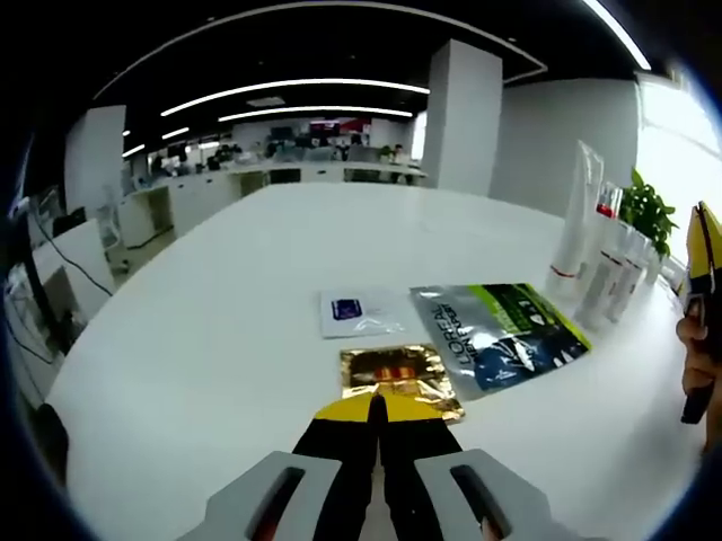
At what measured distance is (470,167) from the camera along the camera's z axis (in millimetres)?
2369

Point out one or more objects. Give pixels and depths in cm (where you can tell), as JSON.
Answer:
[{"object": "blue square", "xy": [345, 309], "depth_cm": 19.0}, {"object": "flat gold sachet", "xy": [397, 372], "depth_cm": 13.9}, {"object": "white pillar", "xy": [463, 118], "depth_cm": 206.2}, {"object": "green potted plant", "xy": [649, 214]}, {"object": "tall white tube", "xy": [572, 231], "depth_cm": 19.1}, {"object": "white table", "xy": [226, 338], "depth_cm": 14.7}]

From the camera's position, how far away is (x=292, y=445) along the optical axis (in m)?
0.092

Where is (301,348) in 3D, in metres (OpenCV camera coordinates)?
(-0.046, 0.042, 0.149)

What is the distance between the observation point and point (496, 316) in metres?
0.190

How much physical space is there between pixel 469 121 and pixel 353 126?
3397 mm

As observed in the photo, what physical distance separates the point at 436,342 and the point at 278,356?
10.9cm

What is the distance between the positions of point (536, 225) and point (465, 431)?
0.728m

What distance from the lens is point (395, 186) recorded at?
2.894 ft

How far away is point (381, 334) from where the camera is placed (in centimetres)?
16.9

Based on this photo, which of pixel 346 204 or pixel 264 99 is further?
pixel 264 99

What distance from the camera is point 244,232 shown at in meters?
0.332

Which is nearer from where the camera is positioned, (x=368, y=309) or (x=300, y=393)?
(x=300, y=393)

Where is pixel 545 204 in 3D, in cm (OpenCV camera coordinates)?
(216.1, -100.7, 229.2)

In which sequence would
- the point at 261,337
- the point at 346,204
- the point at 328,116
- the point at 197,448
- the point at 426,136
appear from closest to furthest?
the point at 197,448
the point at 261,337
the point at 346,204
the point at 426,136
the point at 328,116

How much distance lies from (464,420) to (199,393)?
0.154m

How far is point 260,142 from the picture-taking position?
13.634 ft

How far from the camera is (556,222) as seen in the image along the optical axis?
2.593 ft
